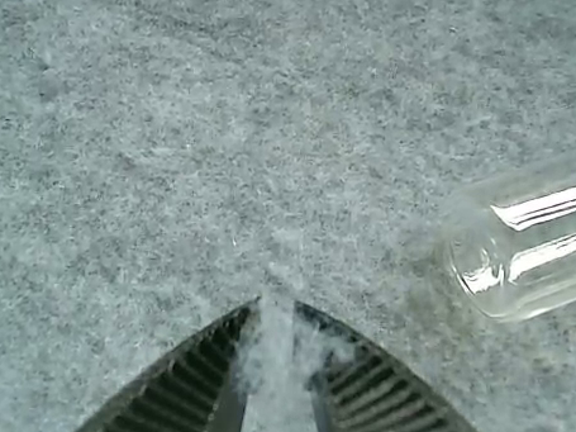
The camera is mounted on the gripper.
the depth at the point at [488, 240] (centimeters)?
About 18.9 cm.
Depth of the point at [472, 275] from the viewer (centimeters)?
Roughly 18.4 cm from the viewpoint.
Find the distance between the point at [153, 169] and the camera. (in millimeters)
Roughly 199 mm.
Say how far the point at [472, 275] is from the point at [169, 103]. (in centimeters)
About 12.2 cm apart.
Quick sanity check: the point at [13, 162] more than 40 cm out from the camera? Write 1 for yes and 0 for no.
0
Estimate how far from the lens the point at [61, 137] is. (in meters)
0.203 m, roughly.
